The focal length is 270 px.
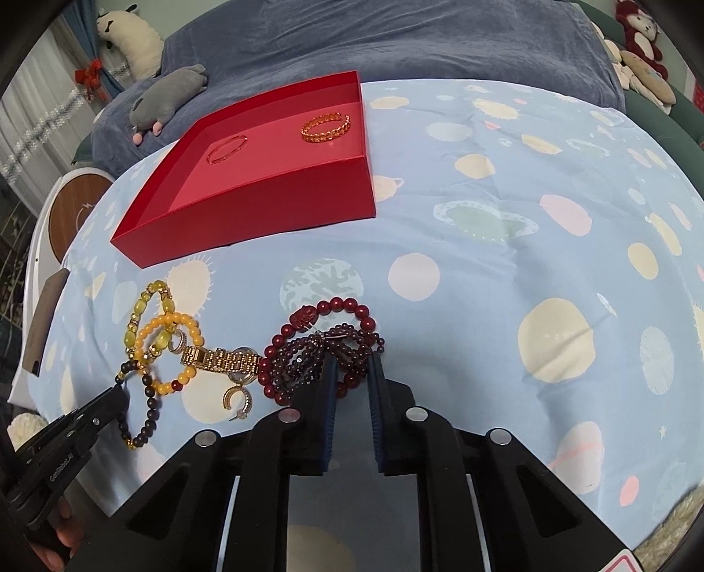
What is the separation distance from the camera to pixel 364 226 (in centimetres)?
17.8

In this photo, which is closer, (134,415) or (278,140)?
(134,415)

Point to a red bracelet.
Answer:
(347, 308)

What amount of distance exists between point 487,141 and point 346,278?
0.651ft

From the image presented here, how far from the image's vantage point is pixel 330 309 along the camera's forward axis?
0.152m

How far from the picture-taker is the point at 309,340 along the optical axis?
14.2 cm

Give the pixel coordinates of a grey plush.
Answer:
(169, 94)

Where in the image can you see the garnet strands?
[317,357]

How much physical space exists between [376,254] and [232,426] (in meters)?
0.132

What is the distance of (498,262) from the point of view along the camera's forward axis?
0.475 ft

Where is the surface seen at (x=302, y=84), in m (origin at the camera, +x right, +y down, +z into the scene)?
(-0.065, -0.273, 0.270)

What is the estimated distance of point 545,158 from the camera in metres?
0.186

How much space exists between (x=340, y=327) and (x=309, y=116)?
29.5 cm

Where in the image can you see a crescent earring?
[237, 398]

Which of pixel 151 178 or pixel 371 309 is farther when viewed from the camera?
pixel 151 178

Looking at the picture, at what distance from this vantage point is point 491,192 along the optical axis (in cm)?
17.4

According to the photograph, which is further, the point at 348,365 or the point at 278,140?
the point at 278,140

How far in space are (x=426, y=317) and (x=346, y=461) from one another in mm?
82

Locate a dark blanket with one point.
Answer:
[396,39]

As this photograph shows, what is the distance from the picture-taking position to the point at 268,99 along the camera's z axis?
282 mm

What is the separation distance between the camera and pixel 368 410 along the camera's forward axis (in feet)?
0.398

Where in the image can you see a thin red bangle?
(226, 149)

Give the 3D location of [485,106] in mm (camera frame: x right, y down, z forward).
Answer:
(167, -239, 251)
